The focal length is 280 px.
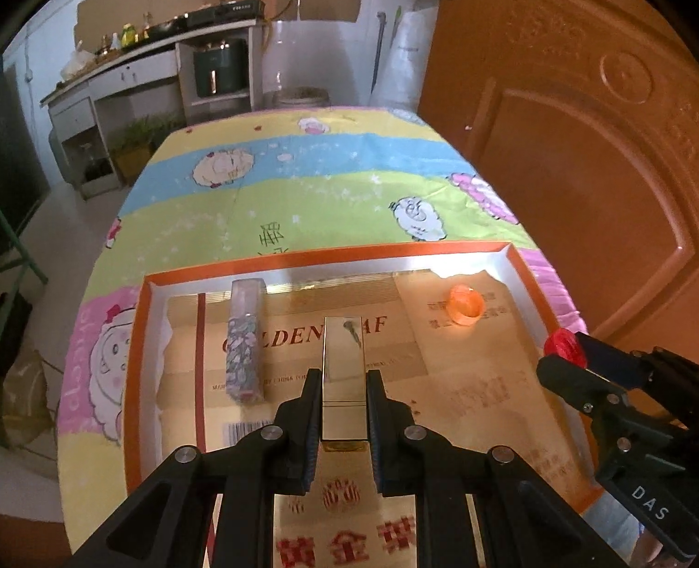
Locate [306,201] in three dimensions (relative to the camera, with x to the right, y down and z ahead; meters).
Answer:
(-0.044, -0.083, 0.278)

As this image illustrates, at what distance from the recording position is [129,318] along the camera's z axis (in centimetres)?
18.1

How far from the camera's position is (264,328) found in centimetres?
18.7

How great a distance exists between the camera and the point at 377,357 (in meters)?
0.18

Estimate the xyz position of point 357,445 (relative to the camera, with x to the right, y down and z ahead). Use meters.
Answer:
(0.003, 0.062, 0.097)

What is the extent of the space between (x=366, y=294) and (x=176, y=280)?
5.57 inches

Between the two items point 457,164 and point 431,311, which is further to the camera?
point 457,164

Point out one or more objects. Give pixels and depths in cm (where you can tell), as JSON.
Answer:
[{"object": "orange cap", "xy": [465, 305], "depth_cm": 20.3}, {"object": "flower-patterned square tube", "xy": [245, 343], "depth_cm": 15.9}, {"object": "shiny gold rectangular bar", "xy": [344, 357], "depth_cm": 11.4}, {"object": "brown carved door", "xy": [605, 196]}, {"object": "bright cartoon-sheep cloth", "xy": [305, 191], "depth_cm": 28.9}, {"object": "orange-rimmed box", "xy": [333, 258], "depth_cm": 20.0}]

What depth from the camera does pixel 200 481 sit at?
5.1 cm

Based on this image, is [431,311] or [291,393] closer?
[291,393]

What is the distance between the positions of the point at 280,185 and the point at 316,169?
5.2cm

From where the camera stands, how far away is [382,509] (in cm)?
12.0

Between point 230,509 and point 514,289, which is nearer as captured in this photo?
point 230,509

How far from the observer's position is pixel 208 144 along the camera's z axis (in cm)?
36.8

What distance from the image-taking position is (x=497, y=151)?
466mm

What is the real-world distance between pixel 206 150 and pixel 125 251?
0.686 feet

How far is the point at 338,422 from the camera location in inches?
3.68

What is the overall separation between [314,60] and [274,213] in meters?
1.62
